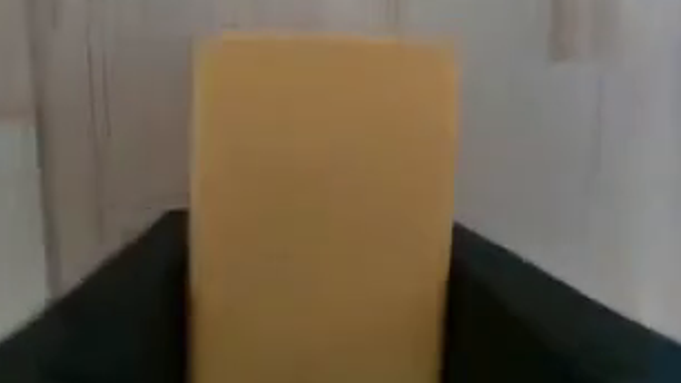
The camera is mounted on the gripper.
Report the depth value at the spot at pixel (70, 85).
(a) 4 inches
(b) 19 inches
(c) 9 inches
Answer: a
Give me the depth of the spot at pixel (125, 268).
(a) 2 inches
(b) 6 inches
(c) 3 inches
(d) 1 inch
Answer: c
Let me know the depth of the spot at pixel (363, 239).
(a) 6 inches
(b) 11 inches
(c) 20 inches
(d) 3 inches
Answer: d
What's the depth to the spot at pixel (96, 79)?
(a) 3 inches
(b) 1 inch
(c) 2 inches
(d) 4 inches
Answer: d
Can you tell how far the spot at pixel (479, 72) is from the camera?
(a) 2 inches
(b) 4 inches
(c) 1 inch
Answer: b
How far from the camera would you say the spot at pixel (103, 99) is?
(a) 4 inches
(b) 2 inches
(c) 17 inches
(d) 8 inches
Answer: a
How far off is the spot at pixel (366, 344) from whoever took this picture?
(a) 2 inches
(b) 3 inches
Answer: b
